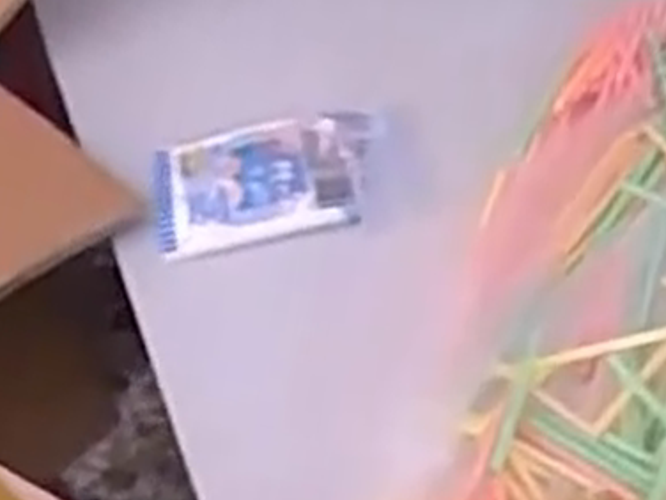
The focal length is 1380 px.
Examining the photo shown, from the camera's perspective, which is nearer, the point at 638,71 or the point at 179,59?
the point at 638,71

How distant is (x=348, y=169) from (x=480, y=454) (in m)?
0.15

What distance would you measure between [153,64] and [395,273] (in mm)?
248

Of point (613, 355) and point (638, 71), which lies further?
point (638, 71)

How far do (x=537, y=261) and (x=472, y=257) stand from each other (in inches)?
1.00

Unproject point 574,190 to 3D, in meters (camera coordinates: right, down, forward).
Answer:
(0.095, -0.023, 0.539)

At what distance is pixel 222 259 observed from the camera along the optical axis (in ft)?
1.77

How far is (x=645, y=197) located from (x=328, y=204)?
122mm

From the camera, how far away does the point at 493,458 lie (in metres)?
0.44

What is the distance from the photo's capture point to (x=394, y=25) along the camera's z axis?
0.69 meters

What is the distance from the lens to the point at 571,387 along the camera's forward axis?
0.46 meters

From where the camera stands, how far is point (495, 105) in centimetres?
69.9

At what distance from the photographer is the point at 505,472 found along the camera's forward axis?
44.2 cm

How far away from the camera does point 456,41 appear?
68.7 centimetres

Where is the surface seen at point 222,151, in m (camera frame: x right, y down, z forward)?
(-0.044, -0.040, 0.570)

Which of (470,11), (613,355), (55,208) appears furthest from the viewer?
(470,11)

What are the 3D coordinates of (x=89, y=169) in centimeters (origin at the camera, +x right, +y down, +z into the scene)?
(-9.8, -3.2, 57.6)

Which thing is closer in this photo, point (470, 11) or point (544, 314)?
point (544, 314)

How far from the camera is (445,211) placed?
53.5 cm

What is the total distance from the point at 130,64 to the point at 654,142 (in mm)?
304

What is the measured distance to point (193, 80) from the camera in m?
0.73

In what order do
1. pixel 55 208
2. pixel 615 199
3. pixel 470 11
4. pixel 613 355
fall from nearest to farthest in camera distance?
pixel 613 355, pixel 615 199, pixel 55 208, pixel 470 11

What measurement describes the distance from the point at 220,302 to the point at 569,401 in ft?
0.49
